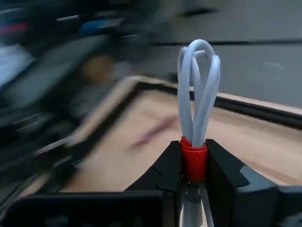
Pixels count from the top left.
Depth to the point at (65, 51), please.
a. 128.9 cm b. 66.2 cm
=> a
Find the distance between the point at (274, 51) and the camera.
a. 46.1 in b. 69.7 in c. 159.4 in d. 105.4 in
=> b
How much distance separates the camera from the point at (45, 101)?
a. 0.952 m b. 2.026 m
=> a
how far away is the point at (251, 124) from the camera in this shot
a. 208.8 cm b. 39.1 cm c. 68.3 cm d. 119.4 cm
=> b
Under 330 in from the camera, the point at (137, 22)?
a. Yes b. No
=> a
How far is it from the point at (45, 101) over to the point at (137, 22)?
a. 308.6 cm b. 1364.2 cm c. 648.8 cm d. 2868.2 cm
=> a
